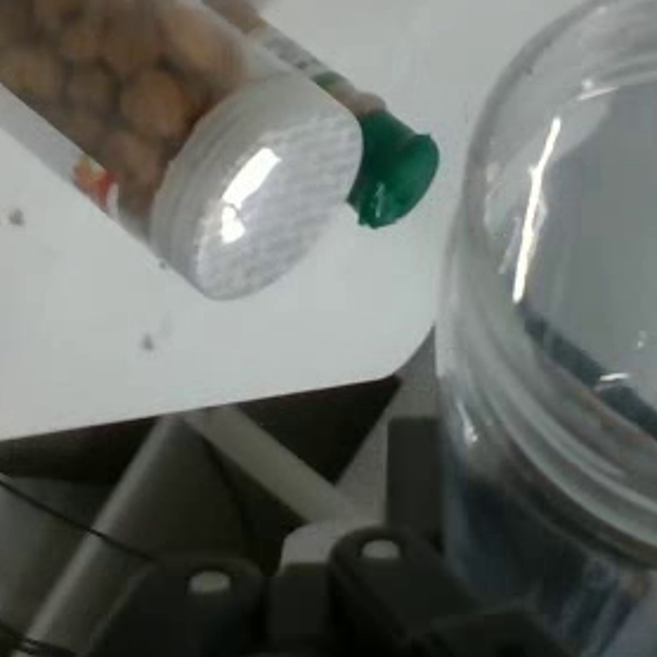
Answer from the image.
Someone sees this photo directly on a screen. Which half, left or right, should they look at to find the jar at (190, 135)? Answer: Left.
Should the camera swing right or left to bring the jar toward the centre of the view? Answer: Left.
